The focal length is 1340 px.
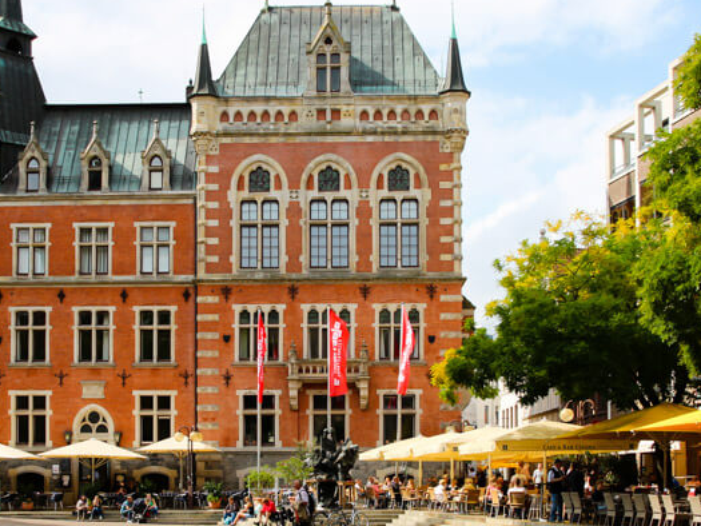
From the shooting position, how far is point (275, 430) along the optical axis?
176 ft

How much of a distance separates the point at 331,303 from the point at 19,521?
15.1 meters

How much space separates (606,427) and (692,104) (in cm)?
890

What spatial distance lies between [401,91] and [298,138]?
4733mm

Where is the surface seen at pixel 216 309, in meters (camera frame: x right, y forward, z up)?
(-5.44, 54.59, -1.87)

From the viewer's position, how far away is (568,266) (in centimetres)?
3887

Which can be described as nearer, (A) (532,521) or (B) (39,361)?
(A) (532,521)

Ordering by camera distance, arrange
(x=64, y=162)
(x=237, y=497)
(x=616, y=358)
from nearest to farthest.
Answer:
(x=616, y=358) → (x=237, y=497) → (x=64, y=162)

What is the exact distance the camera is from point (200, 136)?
54877 mm

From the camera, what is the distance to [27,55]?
61435 millimetres

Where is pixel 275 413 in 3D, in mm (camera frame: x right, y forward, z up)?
(-3002, 53819, -6031)

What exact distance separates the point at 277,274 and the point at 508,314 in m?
17.8

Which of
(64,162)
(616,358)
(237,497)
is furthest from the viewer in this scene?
(64,162)

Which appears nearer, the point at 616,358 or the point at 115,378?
the point at 616,358

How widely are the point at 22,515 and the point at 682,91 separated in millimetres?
34192

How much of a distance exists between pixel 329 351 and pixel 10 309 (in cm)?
1417

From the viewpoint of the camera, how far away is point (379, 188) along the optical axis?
5461 cm

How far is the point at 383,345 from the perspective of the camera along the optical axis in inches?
2127

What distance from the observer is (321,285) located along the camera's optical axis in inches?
2136

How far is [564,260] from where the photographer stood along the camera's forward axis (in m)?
39.4

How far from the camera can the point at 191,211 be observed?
182 ft

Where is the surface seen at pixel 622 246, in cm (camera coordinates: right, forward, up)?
(761, 3736, 47)

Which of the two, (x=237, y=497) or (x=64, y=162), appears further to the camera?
(x=64, y=162)
